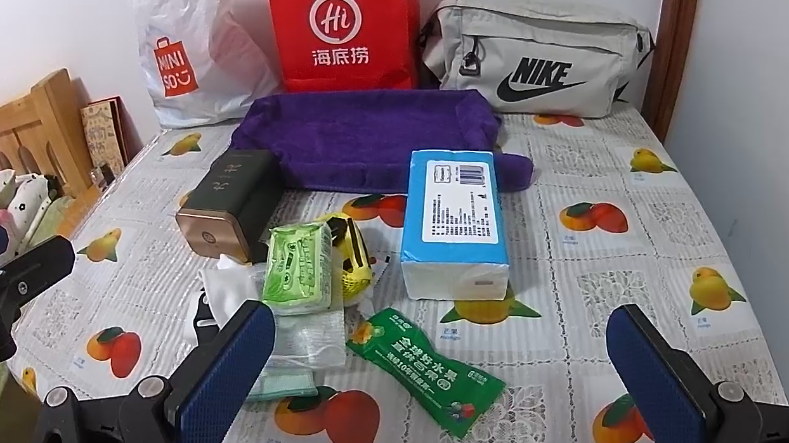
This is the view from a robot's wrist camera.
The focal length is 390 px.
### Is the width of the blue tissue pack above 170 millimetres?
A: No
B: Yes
A: No

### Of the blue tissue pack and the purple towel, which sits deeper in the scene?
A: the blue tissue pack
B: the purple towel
B: the purple towel

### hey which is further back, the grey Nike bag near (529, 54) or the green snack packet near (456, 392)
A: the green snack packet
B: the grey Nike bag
B: the grey Nike bag

